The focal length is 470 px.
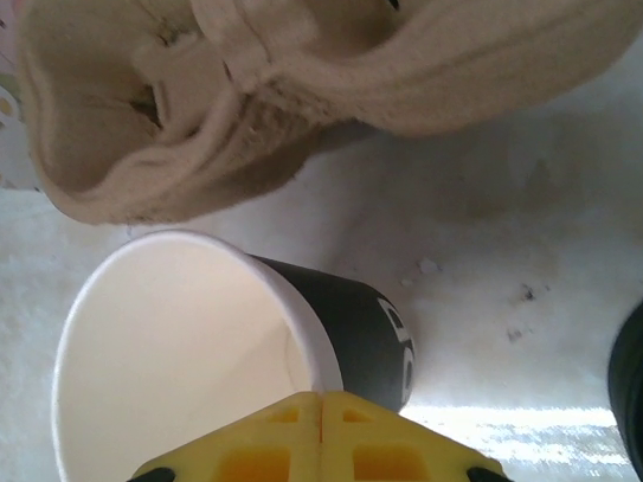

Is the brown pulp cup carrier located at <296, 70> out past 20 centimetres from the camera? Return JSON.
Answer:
{"result": false}
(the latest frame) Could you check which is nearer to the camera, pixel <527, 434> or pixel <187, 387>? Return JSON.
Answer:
{"result": "pixel <187, 387>"}
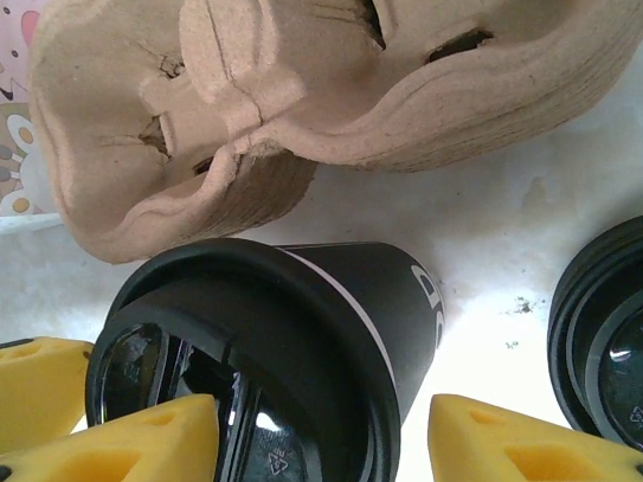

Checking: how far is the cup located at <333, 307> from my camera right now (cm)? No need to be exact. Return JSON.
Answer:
{"result_cm": 10}
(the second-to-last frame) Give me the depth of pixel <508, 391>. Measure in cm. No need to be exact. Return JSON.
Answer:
{"result_cm": 19}
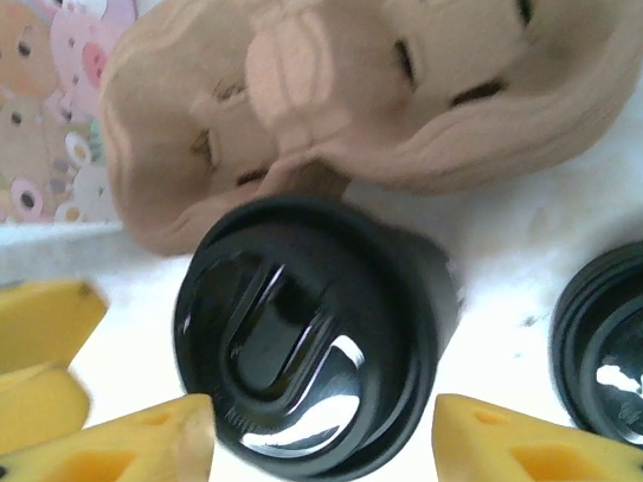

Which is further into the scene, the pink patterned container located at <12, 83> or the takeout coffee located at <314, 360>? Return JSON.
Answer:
{"result": "pink patterned container"}
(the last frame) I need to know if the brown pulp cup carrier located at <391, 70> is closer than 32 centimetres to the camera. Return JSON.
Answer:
{"result": true}
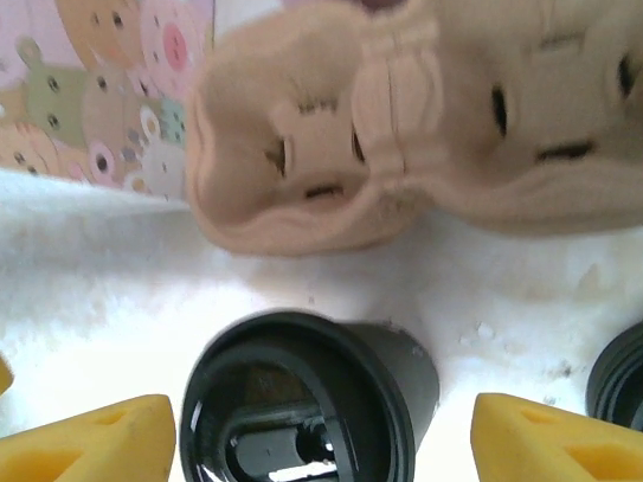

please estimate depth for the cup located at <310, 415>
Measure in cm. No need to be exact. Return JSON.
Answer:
{"result_cm": 14}
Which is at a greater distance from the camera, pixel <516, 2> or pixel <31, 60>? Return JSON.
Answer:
{"result": "pixel <31, 60>"}
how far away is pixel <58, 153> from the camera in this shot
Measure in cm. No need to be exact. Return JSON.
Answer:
{"result_cm": 22}
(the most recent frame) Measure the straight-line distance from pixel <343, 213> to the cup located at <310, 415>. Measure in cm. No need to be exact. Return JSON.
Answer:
{"result_cm": 7}
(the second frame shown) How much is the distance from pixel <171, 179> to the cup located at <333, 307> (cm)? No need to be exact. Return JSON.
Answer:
{"result_cm": 14}
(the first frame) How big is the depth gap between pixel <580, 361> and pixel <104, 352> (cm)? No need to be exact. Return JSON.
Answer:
{"result_cm": 4}
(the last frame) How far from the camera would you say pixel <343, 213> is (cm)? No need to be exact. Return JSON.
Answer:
{"result_cm": 18}
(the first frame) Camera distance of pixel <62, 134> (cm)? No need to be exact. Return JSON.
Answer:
{"result_cm": 17}
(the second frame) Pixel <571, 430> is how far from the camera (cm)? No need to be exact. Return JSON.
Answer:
{"result_cm": 7}
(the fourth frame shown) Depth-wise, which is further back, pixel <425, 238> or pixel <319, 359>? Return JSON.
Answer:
{"result": "pixel <425, 238>"}
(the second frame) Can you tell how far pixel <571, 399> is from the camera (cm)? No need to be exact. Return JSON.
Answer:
{"result_cm": 15}
